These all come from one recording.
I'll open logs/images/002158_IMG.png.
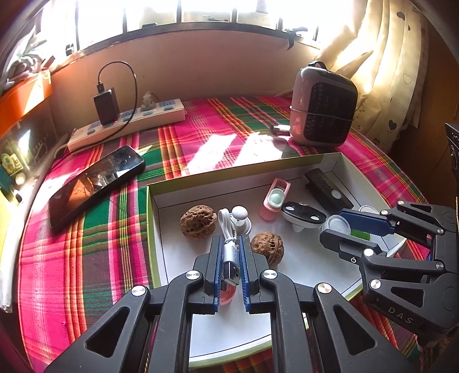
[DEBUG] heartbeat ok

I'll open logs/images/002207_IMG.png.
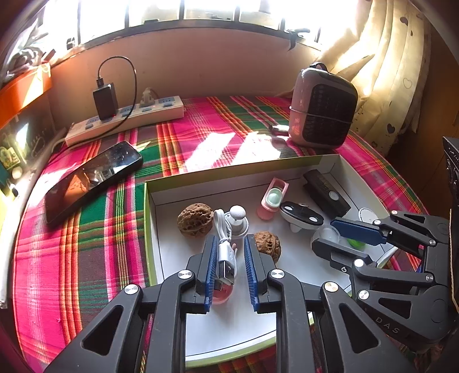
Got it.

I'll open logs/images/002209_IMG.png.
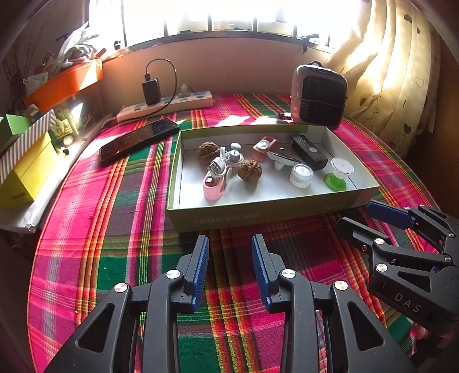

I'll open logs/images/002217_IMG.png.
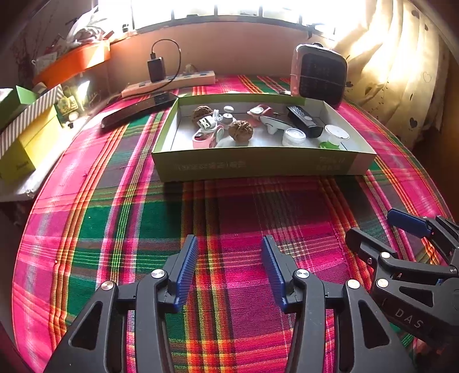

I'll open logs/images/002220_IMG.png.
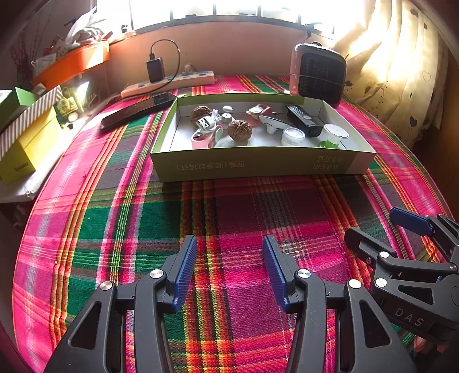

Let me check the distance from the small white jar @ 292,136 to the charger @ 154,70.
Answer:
About 39.8 cm
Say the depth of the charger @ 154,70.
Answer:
About 34.1 cm
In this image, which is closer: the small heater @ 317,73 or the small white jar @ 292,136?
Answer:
The small white jar
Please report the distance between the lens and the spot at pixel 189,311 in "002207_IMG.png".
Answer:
About 6.5 cm
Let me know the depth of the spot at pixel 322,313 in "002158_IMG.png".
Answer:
About 5.1 cm
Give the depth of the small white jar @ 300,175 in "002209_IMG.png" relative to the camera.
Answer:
About 19.2 cm
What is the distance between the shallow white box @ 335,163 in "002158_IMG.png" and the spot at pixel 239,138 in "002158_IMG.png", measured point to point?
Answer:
About 15.2 cm
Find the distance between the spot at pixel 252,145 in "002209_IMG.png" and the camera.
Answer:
About 26.4 cm
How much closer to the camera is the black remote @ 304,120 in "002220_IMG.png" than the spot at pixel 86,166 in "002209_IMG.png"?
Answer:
4.5 cm
